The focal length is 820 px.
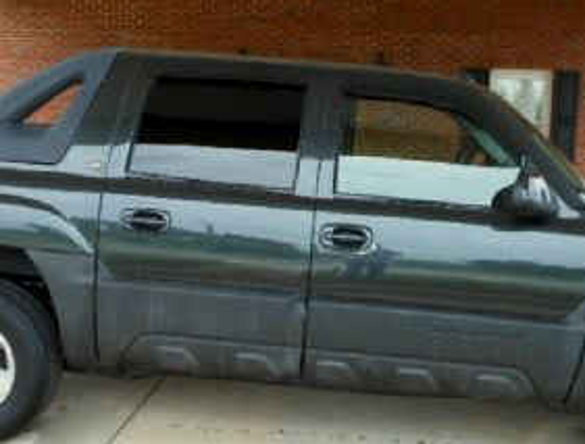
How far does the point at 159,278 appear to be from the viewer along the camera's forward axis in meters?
3.71

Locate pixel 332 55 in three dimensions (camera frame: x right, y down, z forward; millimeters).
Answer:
(607, -2556, 12495)

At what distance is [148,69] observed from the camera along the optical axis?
154 inches

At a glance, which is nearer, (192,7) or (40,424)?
(40,424)

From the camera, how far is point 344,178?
3.68m

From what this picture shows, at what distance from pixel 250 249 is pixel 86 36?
10.0 metres

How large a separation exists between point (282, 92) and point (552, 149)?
131 centimetres

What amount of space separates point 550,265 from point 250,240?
1.31m

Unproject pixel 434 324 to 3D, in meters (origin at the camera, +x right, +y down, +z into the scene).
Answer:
(0.62, 0.45, 3.60)

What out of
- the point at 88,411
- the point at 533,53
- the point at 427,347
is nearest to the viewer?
the point at 427,347

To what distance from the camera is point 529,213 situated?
3.48 m

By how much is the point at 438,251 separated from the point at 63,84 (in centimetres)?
196

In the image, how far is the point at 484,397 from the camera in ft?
12.0

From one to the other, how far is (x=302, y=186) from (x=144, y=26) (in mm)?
9697

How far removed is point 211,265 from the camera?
3.67m

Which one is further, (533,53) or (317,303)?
(533,53)

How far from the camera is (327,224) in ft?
11.9

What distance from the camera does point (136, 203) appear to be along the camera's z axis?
372 cm

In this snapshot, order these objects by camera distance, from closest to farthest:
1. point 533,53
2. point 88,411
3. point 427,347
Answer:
point 427,347 < point 88,411 < point 533,53

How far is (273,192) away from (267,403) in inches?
55.0

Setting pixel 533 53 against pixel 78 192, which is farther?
pixel 533 53

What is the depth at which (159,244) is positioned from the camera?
3.69m

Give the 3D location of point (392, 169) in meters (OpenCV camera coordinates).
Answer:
(0.45, -0.24, 3.69)
